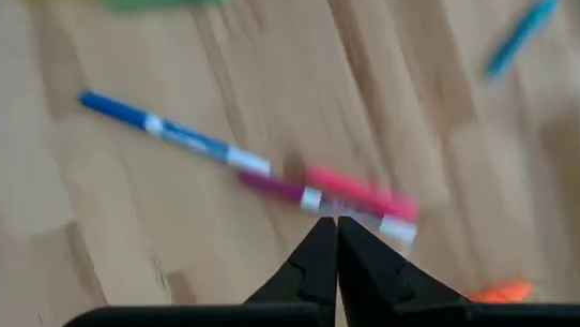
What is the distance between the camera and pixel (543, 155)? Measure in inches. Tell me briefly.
It's 10.7 in away.
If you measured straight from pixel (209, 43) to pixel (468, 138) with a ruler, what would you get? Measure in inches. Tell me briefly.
Close to 8.2 in.
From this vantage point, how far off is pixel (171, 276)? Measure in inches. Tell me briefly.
9.7 in.
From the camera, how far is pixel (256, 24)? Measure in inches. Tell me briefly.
10.1 in, roughly.
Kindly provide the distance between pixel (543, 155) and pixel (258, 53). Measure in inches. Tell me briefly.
~9.5 in
